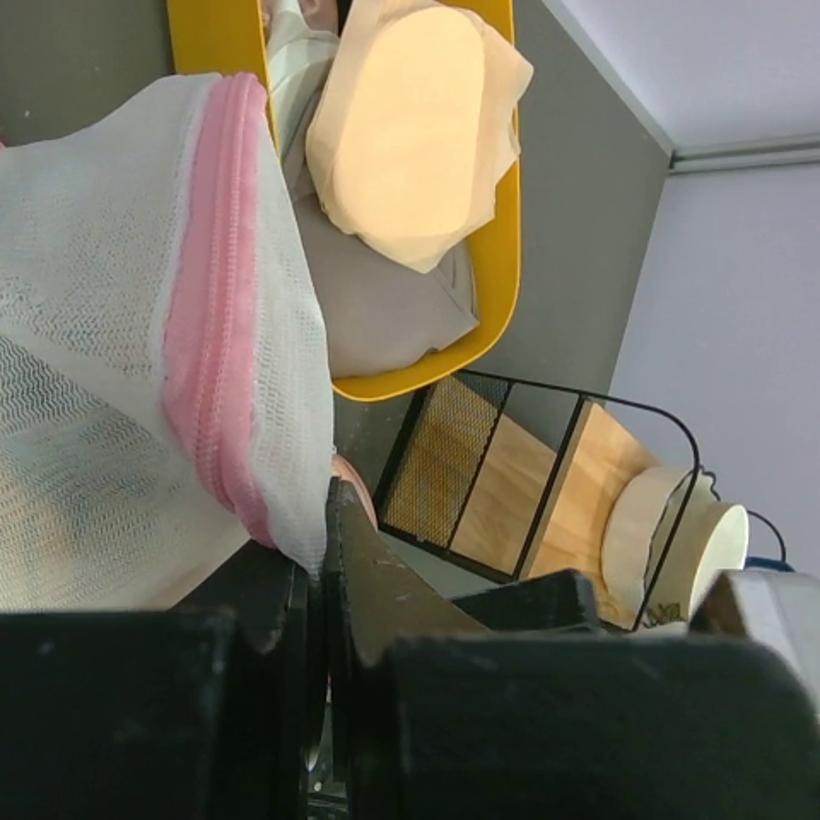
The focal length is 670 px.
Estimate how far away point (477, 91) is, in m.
0.407
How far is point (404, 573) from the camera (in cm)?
9.2
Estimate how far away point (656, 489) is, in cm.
53.5
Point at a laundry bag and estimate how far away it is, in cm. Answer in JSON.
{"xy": [46, 380], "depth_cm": 11.3}
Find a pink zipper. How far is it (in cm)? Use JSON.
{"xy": [214, 298], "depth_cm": 9.5}
